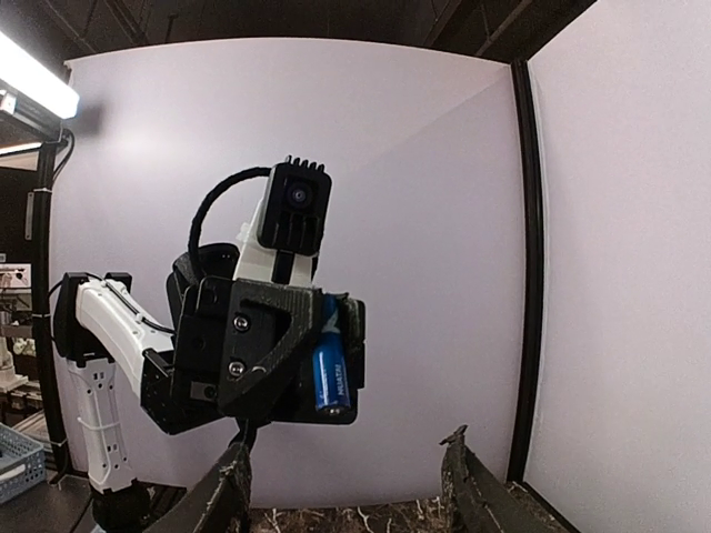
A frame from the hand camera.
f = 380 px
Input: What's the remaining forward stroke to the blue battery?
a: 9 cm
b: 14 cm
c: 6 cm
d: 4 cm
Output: d
